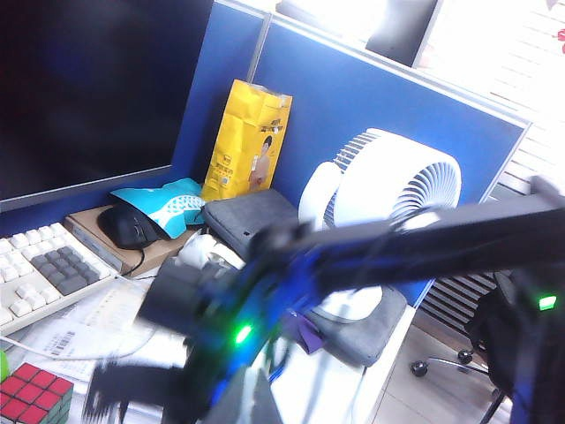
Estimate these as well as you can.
Tell me by how much point (x=521, y=43) is farther from the camera than point (x=26, y=241). Use inches. -> Just about 45.9 in.
distance camera point (x=131, y=16)
Use inches. -> Point (x=131, y=16) sits about 17.7 in away.
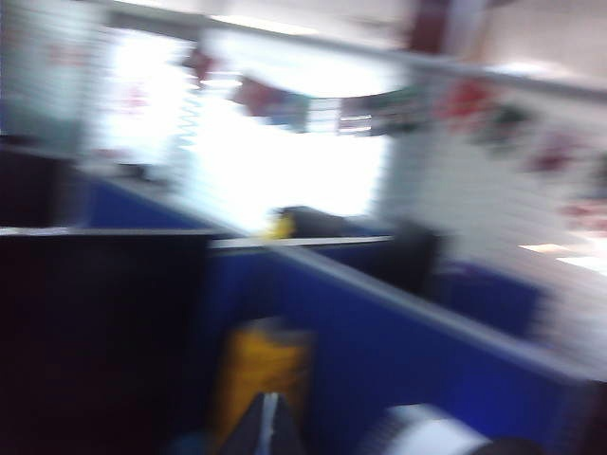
Tell me by how much point (x=495, y=377) is farther from the camera than point (x=101, y=429). Use inches. -> Just about 10.8 in.
distance camera point (x=408, y=124)
Use inches. -> Point (x=408, y=124) sits about 83.1 in away.
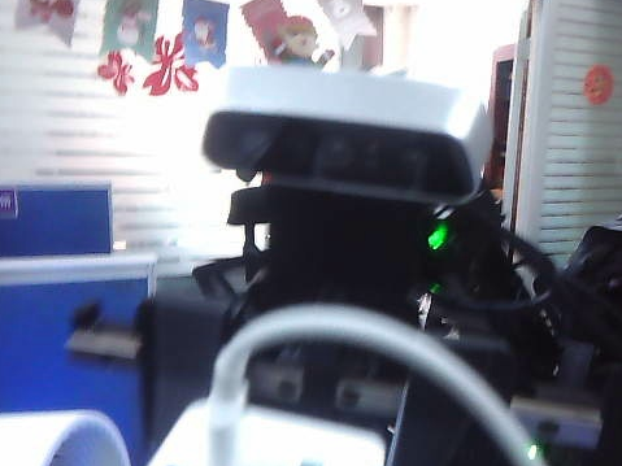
distance camera point (x=31, y=388)
Use inches. -> Point (x=31, y=388) sits about 26.9 in away.
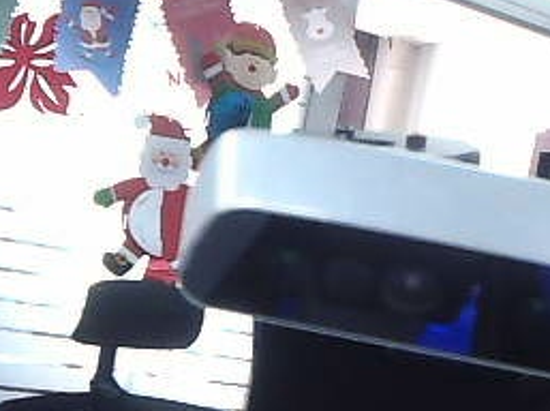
distance camera point (x=97, y=330)
Use inches. -> Point (x=97, y=330) sits about 74.4 in away.
